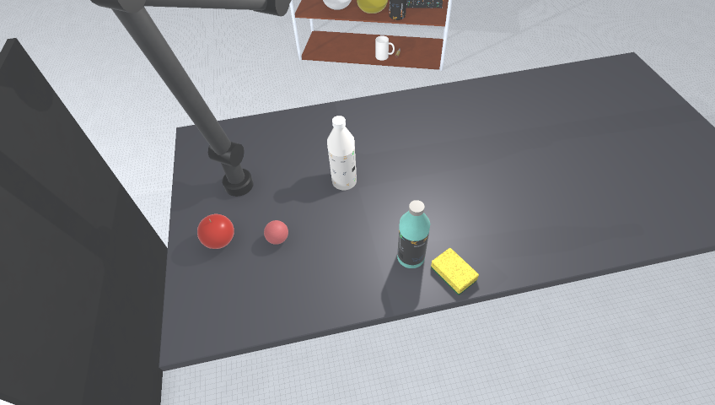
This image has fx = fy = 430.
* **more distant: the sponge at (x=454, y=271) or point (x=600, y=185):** point (x=600, y=185)
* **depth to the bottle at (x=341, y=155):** 1034 millimeters
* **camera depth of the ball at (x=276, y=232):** 999 millimeters
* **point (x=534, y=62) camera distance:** 2511 millimeters
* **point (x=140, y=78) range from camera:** 2566 millimeters
